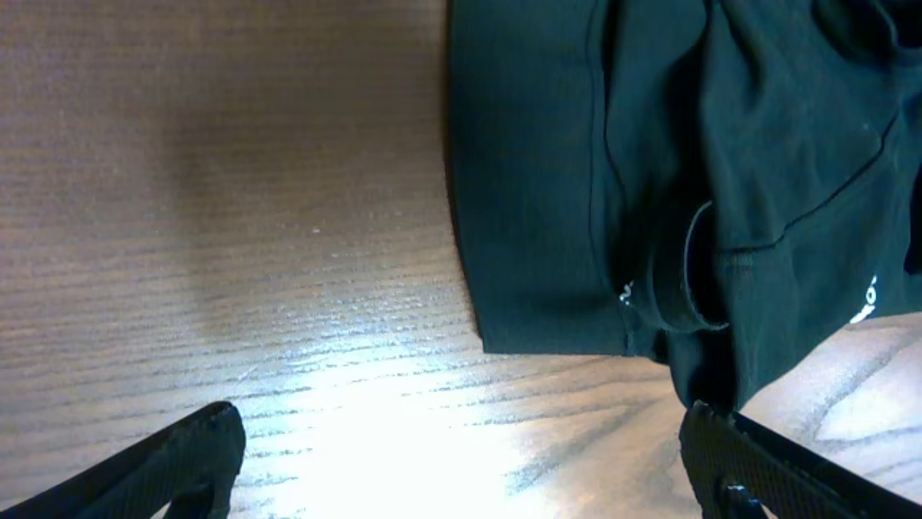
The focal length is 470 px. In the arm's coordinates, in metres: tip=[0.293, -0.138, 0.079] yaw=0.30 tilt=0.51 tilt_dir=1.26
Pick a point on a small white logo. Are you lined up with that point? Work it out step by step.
Small white logo: pixel (866, 312)
Spot straight below the gripper: (390, 337)
Offset right in the image ≈ 0.248 m
Offset up in the image ≈ 0.002 m
Image right, in the arm's axes = (cos(yaw), sin(yaw)) = (cos(0.30), sin(0.30)) = (0.955, 0.296)
Image up, in the arm's axes = (-sin(yaw), cos(yaw)) = (-0.296, 0.955)
Move = offset right * image right + offset up * image up = 0.248 * (0.955, 0.296) + 0.002 * (-0.296, 0.955) = (0.236, 0.075) m
Goal = tip + move = (0.293, -0.138) + (0.236, 0.075) = (0.529, -0.063) m
Length of the move = sqrt(0.236^2 + 0.075^2) = 0.248 m
Lined up (within 0.02 m)? 0.248 >= 0.02, so no
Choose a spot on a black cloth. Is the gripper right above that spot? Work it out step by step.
Black cloth: pixel (686, 131)
Spot straight below the gripper: (390, 337)
Offset right in the image ≈ 0.125 m
Offset up in the image ≈ 0.085 m
Image right, in the arm's axes = (cos(yaw), sin(yaw)) = (cos(0.30), sin(0.30)) = (0.955, 0.296)
Image up, in the arm's axes = (-sin(yaw), cos(yaw)) = (-0.296, 0.955)
Move = offset right * image right + offset up * image up = 0.125 * (0.955, 0.296) + 0.085 * (-0.296, 0.955) = (0.094, 0.118) m
Goal = tip + move = (0.293, -0.138) + (0.094, 0.118) = (0.387, -0.020) m
Length of the move = sqrt(0.094^2 + 0.118^2) = 0.151 m
Lined up (within 0.02 m)? 0.151 >= 0.02, so no
